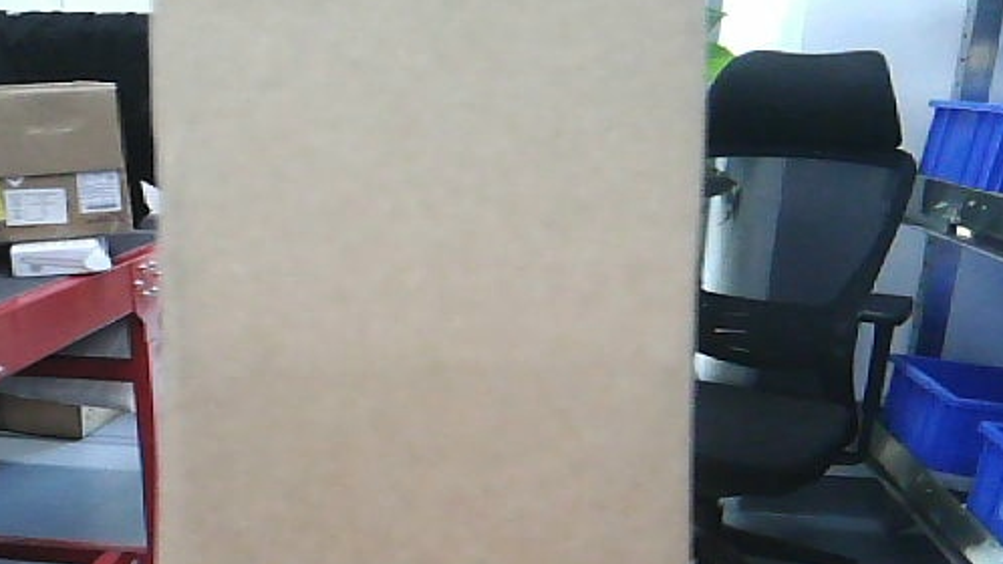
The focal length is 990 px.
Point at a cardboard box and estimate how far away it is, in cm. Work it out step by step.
Pixel: (421, 377)
Edges: (166, 457), (687, 457)
Span in pixels = 687 − 166 = 521 px
Physical span ≈ 4.4 cm
Distance = focal length × physical span / span in pixels = 990 × 4.4 / 521 = 8.4 cm
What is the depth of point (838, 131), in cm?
219.6
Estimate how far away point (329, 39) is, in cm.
8.2
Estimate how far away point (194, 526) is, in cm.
8.4
